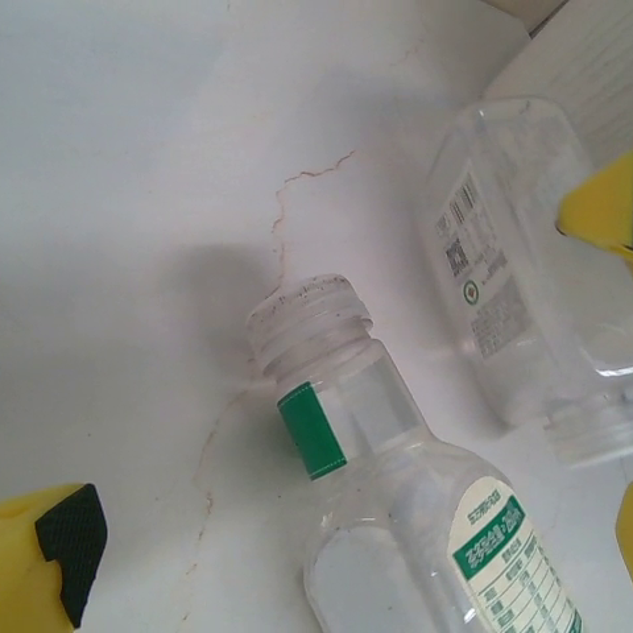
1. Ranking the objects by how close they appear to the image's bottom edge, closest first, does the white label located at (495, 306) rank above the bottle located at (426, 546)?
no
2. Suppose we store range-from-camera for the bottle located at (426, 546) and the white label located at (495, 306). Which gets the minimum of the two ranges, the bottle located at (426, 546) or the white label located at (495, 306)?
the bottle
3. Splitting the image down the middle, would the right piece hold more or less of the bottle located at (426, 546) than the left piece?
more
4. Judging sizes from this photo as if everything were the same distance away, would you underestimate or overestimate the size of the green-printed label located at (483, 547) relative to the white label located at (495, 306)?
overestimate
